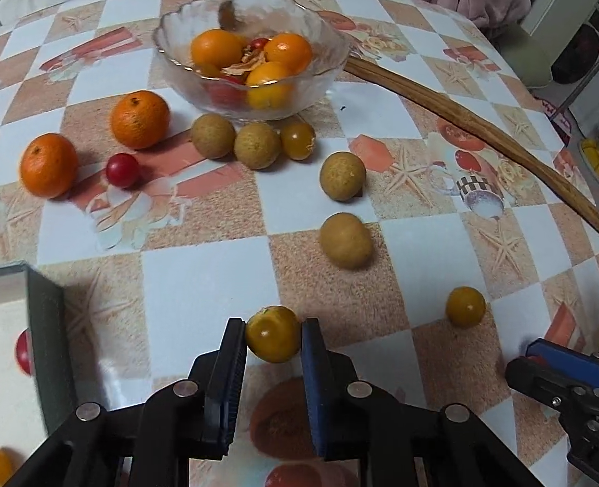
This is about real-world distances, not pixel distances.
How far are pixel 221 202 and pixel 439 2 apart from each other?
1.979ft

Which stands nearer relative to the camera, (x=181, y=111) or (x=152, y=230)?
(x=152, y=230)

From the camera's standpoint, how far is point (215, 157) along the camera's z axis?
175 millimetres

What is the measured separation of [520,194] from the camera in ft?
0.752

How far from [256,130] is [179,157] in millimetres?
51

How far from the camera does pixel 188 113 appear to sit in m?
0.193

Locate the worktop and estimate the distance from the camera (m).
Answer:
[193, 286], 0.149 m

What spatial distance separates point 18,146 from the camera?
158 millimetres

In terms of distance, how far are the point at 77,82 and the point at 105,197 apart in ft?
0.419

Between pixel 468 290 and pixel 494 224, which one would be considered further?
pixel 494 224

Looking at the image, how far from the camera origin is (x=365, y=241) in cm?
15.9

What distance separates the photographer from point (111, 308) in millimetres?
135

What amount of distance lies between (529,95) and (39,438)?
1.897 ft

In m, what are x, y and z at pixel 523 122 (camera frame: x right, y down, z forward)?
(0.260, -0.137, 0.283)

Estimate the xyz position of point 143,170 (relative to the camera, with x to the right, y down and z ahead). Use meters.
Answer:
(-0.091, -0.043, 0.169)

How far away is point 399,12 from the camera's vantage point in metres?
0.320

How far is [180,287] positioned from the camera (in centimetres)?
14.7

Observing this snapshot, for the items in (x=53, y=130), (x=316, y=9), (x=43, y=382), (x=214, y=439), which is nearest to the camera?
(x=214, y=439)
